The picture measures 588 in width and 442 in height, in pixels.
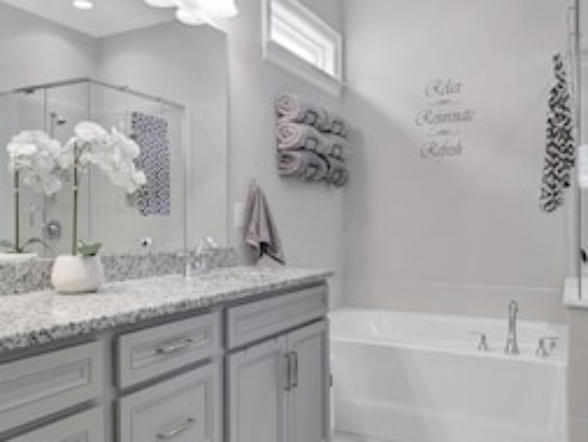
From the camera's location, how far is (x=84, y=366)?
1177mm

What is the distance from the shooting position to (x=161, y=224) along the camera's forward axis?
87.3 inches

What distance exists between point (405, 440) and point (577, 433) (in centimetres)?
75

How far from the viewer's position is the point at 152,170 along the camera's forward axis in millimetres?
2159

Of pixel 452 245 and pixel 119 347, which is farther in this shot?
pixel 452 245

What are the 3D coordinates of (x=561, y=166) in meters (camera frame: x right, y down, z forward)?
(1.35, -0.27, 2.81)

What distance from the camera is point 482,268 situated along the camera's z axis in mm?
3302

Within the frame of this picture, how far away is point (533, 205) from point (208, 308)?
7.56ft

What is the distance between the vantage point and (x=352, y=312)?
348 centimetres

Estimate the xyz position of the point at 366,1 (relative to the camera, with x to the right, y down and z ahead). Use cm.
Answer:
(47, -144, 366)

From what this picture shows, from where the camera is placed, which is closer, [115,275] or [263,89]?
[115,275]

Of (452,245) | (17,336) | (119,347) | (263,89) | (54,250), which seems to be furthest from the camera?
(452,245)

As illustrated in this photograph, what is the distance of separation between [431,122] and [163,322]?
2.53 meters

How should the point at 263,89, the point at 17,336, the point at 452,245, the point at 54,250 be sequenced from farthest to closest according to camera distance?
1. the point at 452,245
2. the point at 263,89
3. the point at 54,250
4. the point at 17,336

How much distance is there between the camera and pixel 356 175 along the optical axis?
3663 mm

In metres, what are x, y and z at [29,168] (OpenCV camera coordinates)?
(-0.80, -0.16, 1.63)

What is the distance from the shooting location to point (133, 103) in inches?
80.8

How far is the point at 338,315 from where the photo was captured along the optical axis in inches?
136

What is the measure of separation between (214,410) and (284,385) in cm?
41

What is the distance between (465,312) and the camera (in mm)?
3325

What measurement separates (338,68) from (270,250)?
61.6 inches

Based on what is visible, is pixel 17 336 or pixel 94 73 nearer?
pixel 17 336

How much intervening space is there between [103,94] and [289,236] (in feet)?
4.56
